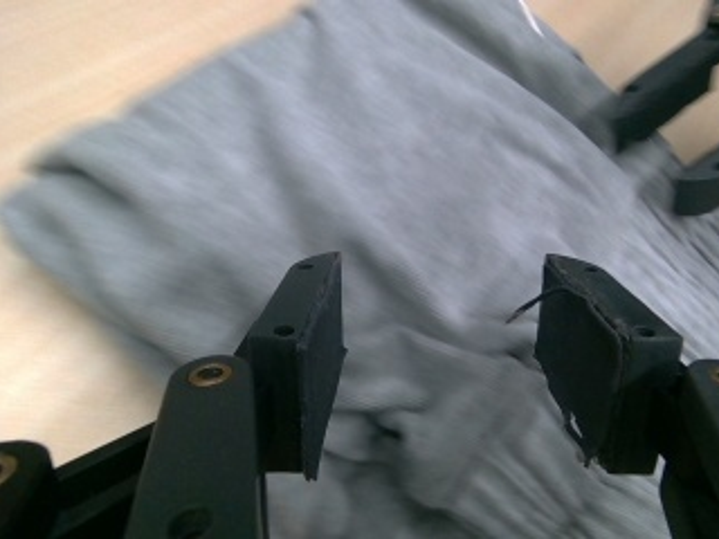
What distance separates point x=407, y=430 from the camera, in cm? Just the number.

11.6

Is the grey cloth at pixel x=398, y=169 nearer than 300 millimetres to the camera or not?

yes

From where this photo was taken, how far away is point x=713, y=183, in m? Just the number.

0.130

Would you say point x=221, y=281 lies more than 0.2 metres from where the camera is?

no

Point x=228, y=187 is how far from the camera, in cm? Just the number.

13.3

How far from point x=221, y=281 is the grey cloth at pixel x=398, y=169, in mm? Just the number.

74

